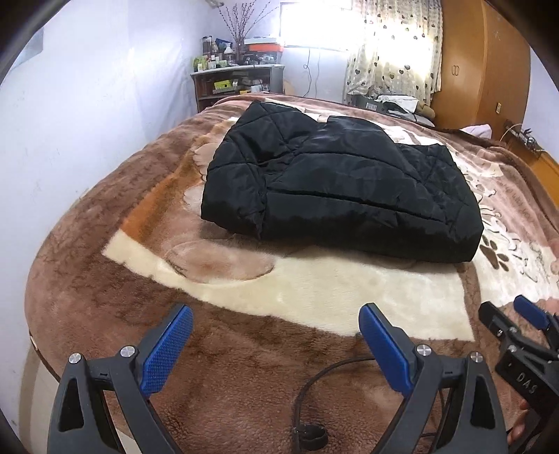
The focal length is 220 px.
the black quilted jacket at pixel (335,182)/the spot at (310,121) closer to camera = the black quilted jacket at pixel (335,182)
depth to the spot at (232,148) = 32 centimetres
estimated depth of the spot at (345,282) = 28 centimetres
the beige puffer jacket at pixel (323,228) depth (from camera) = beige puffer jacket not visible
